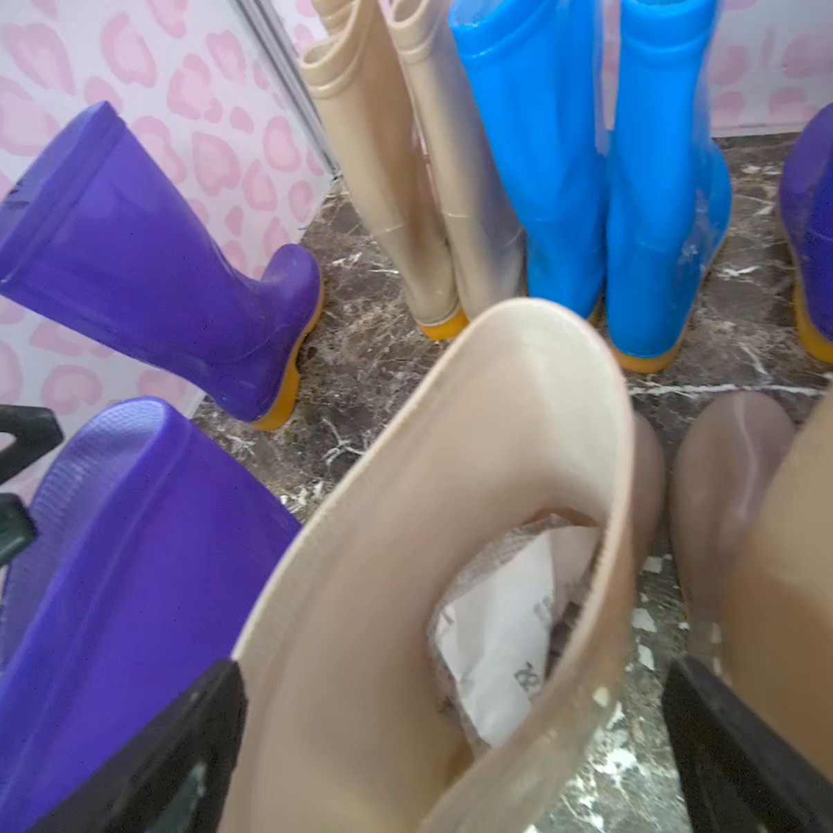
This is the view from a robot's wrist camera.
**Question:** On which side should I place a label so it stays clear of the purple rain boot seen at (96, 247), right or left?
**Answer:** right

**Question:** Scanning the photo from top to bottom, which of the purple rain boot seen at (96, 247) or the beige boot seen at (350, 64) would you reach last?
**Answer:** the purple rain boot

**Question:** Would the centre of the photo get closer to the purple rain boot seen at (96, 247) if the purple rain boot seen at (96, 247) were nudged slightly rightward?
**Answer:** yes

